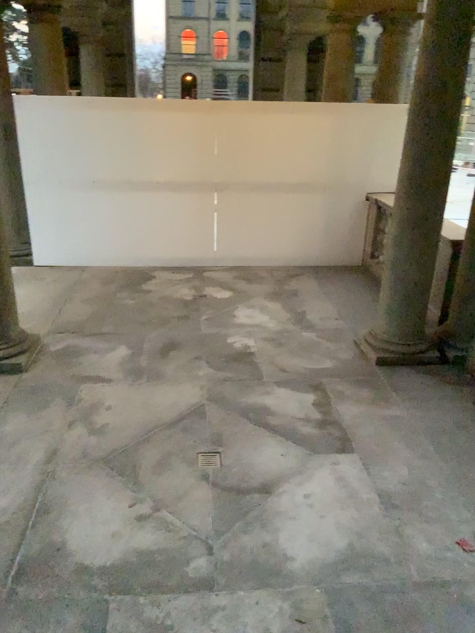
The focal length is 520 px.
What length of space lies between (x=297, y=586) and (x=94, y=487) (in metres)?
1.31

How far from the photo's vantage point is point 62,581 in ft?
8.21

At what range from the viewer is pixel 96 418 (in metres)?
3.78

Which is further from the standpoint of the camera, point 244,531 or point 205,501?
point 205,501

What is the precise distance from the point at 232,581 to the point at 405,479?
4.23 feet

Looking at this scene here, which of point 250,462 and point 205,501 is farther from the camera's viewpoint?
point 250,462

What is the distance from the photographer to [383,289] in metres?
4.60

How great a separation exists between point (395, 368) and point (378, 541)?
2034 mm

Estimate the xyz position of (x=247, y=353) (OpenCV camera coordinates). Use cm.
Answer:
(10, 40, 480)

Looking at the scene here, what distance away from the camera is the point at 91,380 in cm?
427

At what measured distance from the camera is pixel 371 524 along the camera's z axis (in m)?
2.88

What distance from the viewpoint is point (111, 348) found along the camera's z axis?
4820mm

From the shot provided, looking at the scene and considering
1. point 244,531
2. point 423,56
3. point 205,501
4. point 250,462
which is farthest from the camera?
point 423,56

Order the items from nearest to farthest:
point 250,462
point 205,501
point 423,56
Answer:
point 205,501
point 250,462
point 423,56

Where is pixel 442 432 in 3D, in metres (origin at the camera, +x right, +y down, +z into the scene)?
(1.45, 0.86, 3.68)

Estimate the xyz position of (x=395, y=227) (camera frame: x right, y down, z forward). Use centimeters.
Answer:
(133, -69, 438)

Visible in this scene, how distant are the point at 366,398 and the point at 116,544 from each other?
7.24 feet

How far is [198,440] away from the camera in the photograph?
357cm

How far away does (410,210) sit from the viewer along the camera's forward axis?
426 centimetres

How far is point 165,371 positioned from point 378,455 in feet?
6.23

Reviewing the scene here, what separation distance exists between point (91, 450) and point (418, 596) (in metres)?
2.09

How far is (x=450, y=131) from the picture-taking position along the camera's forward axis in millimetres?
3955
